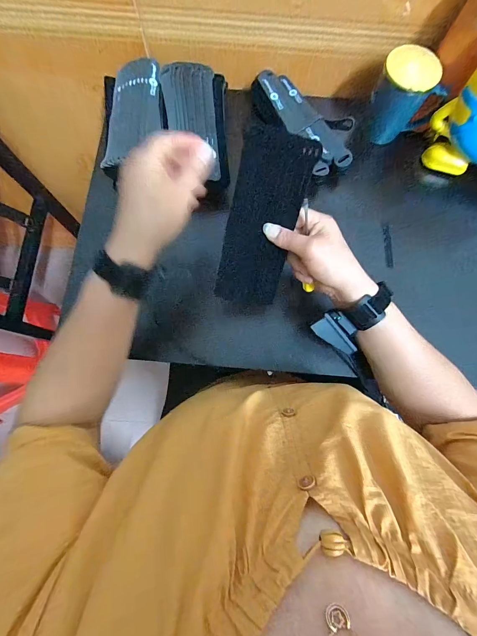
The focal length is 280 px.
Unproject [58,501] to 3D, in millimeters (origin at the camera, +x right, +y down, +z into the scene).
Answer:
(-137, 140, 217)

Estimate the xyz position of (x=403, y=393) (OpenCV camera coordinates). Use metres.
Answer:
(0.202, 0.093, 0.347)

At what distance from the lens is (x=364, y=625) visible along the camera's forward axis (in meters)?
0.143

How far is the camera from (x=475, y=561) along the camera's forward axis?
16.6cm

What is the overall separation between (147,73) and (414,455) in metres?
0.619

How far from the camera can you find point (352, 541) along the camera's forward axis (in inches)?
6.66

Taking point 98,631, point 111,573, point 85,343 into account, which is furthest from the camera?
point 85,343

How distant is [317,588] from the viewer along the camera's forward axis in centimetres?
15.6

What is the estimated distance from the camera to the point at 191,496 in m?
0.196

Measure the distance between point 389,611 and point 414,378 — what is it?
24.7cm

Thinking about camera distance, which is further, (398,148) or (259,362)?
(398,148)

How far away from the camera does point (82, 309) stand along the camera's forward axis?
30.3 cm

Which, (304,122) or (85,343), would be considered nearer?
(85,343)

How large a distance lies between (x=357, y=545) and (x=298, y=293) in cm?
30.2

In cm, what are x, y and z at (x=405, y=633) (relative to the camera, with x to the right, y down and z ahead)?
(8.3, 15.6, 14.1)

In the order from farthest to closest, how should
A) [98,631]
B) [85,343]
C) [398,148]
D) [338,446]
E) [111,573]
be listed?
[398,148], [85,343], [338,446], [111,573], [98,631]

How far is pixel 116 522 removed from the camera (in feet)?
0.630

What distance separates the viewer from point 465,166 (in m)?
0.463

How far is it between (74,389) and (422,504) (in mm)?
333

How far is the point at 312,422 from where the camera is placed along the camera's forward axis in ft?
0.865

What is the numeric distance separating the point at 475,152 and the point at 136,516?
62.7 cm

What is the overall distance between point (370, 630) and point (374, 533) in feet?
0.149

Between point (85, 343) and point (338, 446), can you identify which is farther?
point (85, 343)
